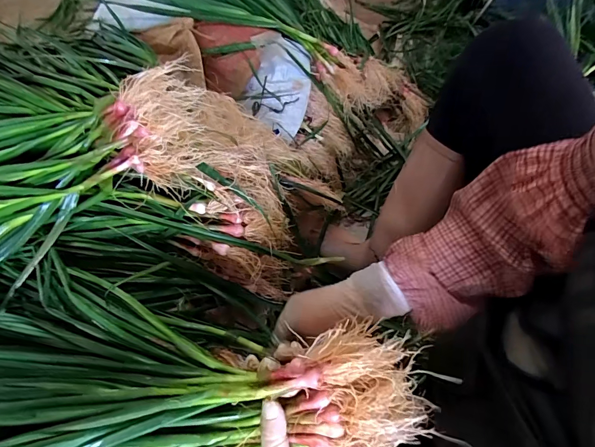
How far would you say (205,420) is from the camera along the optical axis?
32.1 centimetres

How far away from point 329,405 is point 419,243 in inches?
7.52

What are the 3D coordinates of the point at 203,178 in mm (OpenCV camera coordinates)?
(-122, -58, 464)

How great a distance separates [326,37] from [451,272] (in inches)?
31.64

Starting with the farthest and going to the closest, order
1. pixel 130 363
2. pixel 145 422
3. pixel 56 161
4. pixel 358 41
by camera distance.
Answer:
pixel 358 41, pixel 56 161, pixel 130 363, pixel 145 422

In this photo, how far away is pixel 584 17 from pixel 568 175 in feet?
2.92

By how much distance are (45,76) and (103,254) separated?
0.916ft

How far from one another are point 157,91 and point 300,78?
1.137 feet

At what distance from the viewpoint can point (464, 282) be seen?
0.37 m

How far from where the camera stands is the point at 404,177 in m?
0.57

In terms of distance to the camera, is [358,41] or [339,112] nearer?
[339,112]

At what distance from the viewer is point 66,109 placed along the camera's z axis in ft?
1.58

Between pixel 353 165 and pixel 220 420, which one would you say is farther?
pixel 353 165

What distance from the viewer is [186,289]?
0.50 meters

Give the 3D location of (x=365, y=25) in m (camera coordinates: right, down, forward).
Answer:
(0.219, -0.634, 1.152)

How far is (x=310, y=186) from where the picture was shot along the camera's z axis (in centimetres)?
63.4

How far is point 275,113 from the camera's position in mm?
693

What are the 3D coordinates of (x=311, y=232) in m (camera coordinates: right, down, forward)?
(0.027, 0.017, 0.698)

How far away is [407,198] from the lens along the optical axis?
0.58 m

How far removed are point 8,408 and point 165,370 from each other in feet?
0.44

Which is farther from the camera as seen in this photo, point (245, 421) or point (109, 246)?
point (109, 246)

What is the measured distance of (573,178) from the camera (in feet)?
0.91

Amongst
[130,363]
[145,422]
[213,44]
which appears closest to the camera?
[145,422]
